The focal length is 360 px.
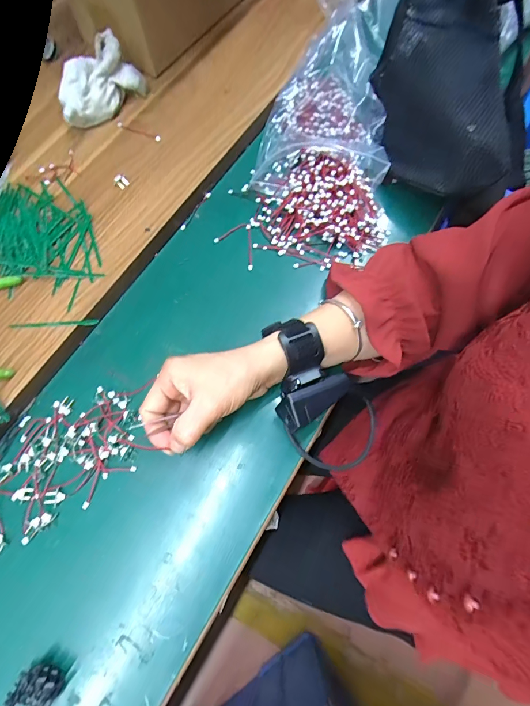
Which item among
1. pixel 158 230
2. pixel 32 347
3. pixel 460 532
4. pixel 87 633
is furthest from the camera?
pixel 158 230

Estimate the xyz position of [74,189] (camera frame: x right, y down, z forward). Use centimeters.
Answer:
(-21.7, -18.6, 40.5)

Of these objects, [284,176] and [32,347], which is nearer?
[32,347]

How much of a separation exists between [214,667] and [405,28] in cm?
129.2

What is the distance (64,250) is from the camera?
0.376 metres

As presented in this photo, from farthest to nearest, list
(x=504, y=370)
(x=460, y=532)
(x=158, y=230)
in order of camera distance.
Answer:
1. (x=158, y=230)
2. (x=460, y=532)
3. (x=504, y=370)

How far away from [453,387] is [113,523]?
0.308 metres

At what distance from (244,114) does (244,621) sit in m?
1.108

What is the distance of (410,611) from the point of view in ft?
1.121

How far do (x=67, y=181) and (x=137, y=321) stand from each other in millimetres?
186

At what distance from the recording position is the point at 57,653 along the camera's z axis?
0.295m

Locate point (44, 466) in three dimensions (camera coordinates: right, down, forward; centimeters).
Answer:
(-20.6, 10.6, 33.3)

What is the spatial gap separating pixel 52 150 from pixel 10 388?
0.285m

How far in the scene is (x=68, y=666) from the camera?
11.51 inches

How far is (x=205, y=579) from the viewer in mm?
311

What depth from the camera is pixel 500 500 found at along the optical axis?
0.202 metres

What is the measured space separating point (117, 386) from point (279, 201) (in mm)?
277

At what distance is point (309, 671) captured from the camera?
84.3cm

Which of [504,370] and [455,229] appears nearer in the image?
[504,370]

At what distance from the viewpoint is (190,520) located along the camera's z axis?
324 mm

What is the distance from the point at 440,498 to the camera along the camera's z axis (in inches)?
10.60

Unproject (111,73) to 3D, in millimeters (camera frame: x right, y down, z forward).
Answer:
(-175, -318, 406)
